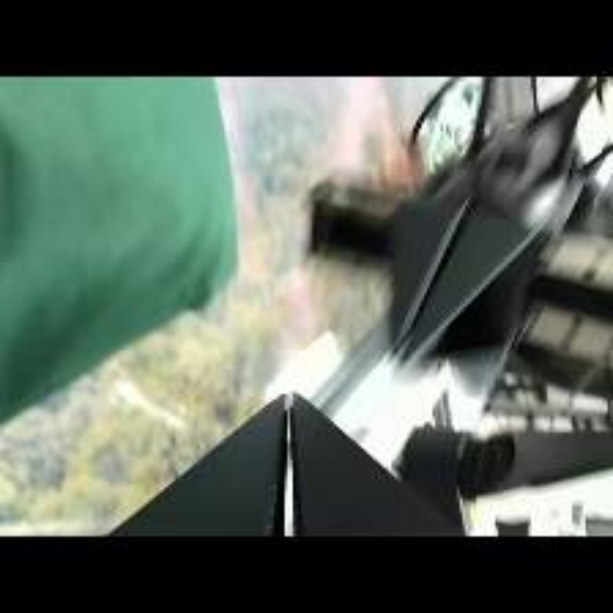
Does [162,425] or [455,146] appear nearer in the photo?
[162,425]

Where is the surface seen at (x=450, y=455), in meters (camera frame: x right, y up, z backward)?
(0.191, -0.161, -0.763)

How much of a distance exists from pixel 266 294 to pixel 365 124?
0.264 metres

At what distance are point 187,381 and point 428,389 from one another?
1.580 ft

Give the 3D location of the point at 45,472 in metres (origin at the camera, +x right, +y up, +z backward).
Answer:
(-0.145, -0.093, -0.395)

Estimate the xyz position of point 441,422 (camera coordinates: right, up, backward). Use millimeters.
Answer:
(223, -151, -937)

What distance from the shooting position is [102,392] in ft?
1.404

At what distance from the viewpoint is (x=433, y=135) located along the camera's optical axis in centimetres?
88.5

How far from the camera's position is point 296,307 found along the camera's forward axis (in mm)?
626

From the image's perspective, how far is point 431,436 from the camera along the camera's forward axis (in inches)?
31.35

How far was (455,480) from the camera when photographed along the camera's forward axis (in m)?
0.754

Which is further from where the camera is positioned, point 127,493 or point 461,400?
point 461,400

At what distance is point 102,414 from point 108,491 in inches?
2.07

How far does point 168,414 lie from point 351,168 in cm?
35.8

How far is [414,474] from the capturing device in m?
0.786

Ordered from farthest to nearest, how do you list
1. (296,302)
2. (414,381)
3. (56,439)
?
(414,381), (296,302), (56,439)

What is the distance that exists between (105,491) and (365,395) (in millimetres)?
384

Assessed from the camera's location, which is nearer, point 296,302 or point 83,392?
point 83,392

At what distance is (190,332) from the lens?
49.8 centimetres

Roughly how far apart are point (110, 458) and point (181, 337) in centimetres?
10.3

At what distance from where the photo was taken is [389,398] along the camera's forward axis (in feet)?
2.665

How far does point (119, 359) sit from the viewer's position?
0.439m

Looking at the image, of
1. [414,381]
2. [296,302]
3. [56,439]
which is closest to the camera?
[56,439]
